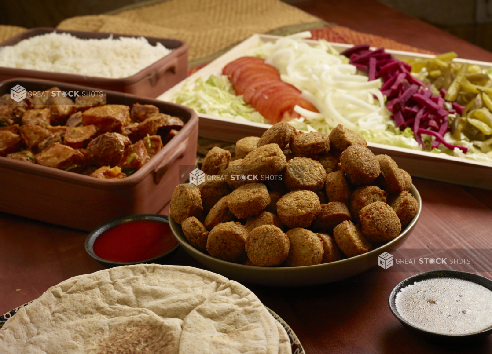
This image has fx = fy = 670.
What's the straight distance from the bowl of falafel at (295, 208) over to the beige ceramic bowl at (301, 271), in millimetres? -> approx 62 mm
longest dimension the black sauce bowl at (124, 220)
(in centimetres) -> 9.4 cm or so.
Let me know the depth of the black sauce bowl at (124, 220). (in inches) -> I'd say 28.6 in.
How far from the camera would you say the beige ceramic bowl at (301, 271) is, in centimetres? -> The beige ceramic bowl at (301, 271) sits about 61.6 cm away.
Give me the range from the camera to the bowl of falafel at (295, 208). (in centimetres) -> Roughly 64.0 cm.
